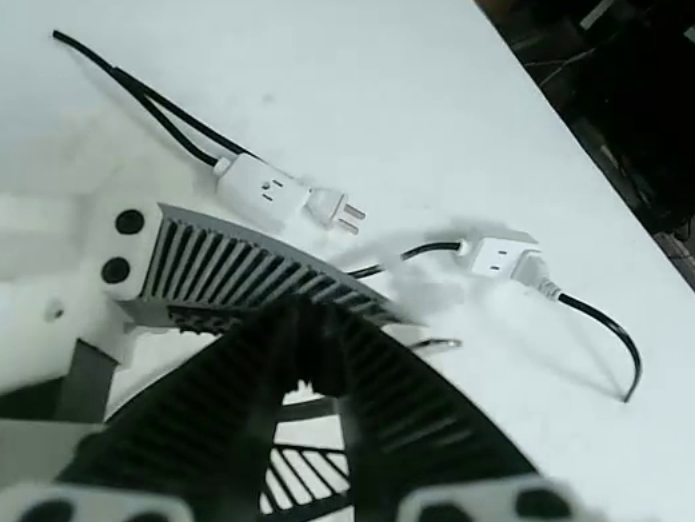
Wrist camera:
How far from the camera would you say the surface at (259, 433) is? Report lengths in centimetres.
Looks like 10.2 cm.
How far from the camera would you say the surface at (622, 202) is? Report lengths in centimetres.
Looks like 46.6 cm.
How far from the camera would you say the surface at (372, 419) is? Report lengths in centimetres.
Looks like 9.4 cm.
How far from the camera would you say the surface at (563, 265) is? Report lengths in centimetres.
Looks like 41.9 cm.
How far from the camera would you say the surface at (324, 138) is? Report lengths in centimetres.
Looks like 38.7 cm.
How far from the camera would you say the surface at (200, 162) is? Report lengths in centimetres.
Looks like 34.8 cm.
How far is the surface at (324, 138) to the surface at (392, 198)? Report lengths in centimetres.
Looks like 5.9 cm.
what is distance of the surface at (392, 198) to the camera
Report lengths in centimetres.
The camera is 38.8 cm from the surface at (392, 198).
